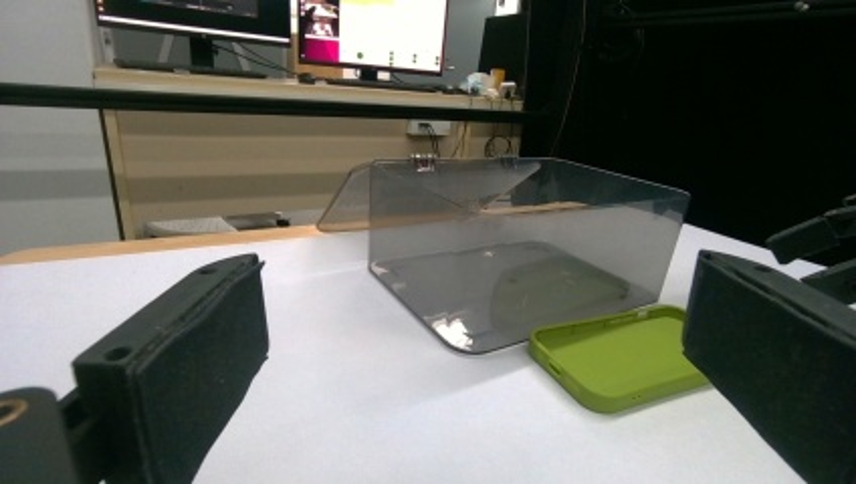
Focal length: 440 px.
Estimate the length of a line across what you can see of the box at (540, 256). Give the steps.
Real size ≈ 25.7 cm
Edge pixels: (368, 256), (671, 256)
Apparent size = 671 - 368 = 303 px
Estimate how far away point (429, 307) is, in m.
0.31
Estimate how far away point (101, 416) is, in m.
0.06
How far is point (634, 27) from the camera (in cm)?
123.3
